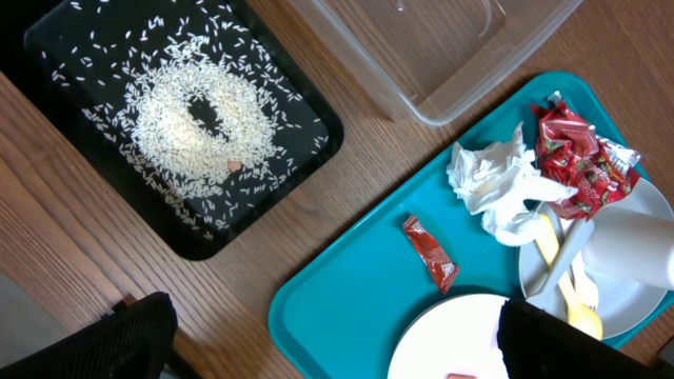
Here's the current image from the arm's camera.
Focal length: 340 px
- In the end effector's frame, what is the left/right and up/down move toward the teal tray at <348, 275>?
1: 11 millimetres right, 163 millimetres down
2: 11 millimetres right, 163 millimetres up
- 1: 11 millimetres right, 163 millimetres down
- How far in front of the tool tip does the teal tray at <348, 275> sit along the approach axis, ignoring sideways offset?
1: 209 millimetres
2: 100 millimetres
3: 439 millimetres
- 1: 209 millimetres
